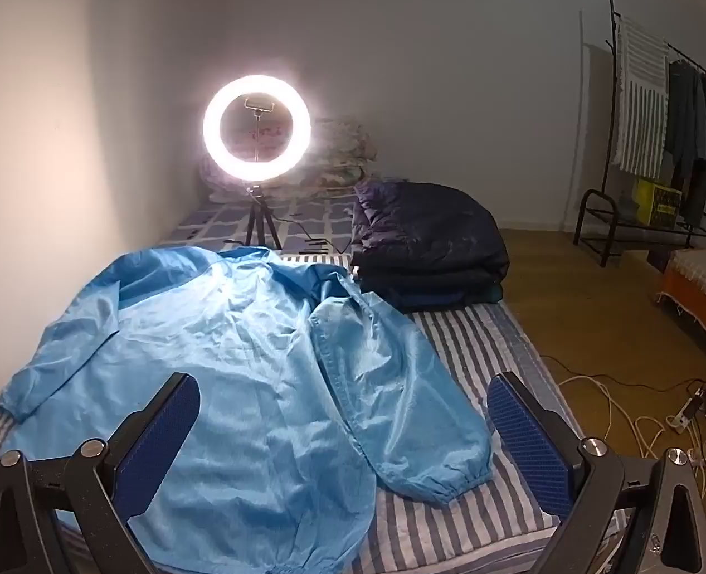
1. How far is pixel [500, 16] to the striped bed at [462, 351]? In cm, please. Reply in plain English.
Between pixel [500, 16] and the striped bed at [462, 351], the distance is 207.8 cm.
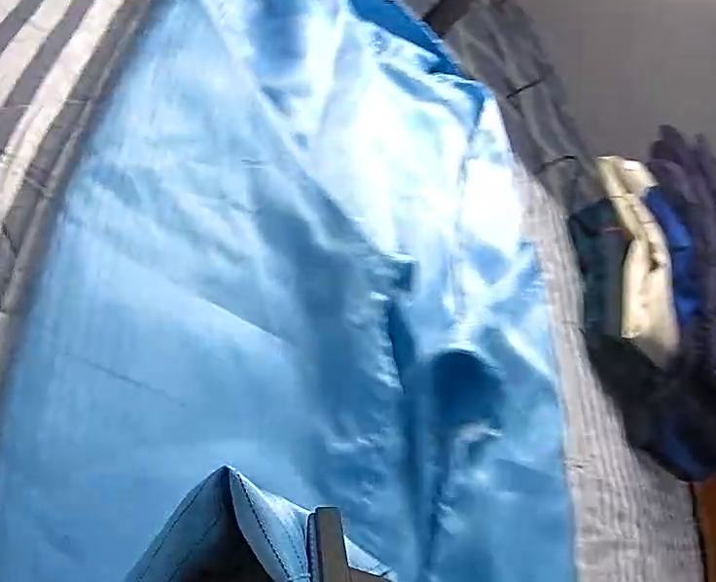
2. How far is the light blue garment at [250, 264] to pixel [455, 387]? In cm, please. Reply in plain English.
Between the light blue garment at [250, 264] and pixel [455, 387], the distance is 11.4 cm.
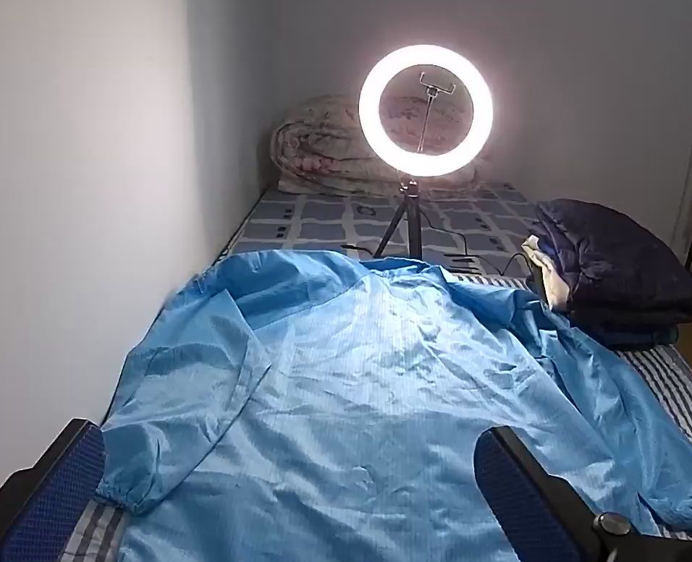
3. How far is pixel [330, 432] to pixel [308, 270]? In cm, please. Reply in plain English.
Between pixel [330, 432] and pixel [308, 270], the distance is 36.0 cm.
